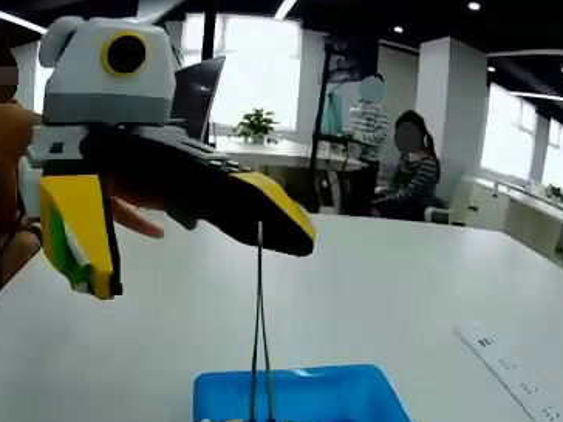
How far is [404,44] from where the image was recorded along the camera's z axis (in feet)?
13.539

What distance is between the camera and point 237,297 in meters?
0.360

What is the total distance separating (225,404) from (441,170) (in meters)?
2.274

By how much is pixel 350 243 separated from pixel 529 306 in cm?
34.4

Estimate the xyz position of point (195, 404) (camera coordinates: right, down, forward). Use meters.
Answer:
(-0.047, 0.105, 0.152)

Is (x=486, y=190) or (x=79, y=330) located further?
(x=486, y=190)

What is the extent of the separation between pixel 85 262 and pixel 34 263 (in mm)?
424

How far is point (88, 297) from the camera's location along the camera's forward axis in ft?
1.043

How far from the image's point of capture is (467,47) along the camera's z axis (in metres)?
3.372

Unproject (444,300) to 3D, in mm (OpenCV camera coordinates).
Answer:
(228, 114, 401)

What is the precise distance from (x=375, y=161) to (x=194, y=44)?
9.857ft

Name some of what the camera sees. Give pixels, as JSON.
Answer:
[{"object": "tweezers", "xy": [260, 319]}]

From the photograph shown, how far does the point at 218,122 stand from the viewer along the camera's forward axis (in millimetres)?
4141

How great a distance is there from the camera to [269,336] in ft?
0.966

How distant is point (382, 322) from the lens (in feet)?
1.106

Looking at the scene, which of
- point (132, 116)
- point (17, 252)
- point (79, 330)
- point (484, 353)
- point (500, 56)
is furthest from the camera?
point (500, 56)

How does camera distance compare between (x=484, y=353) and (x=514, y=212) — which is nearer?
(x=484, y=353)

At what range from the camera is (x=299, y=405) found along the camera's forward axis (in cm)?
18.5
